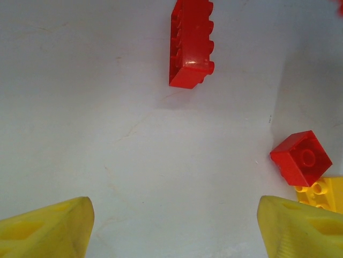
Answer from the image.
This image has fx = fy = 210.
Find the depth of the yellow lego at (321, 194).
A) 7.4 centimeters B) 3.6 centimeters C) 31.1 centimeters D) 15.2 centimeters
D
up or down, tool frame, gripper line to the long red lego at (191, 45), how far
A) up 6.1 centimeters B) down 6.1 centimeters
A
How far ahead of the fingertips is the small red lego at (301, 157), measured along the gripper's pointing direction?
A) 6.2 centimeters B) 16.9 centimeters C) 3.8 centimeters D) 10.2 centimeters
A
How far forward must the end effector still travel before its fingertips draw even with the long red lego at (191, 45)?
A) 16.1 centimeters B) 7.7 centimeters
B
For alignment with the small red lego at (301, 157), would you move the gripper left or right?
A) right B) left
A
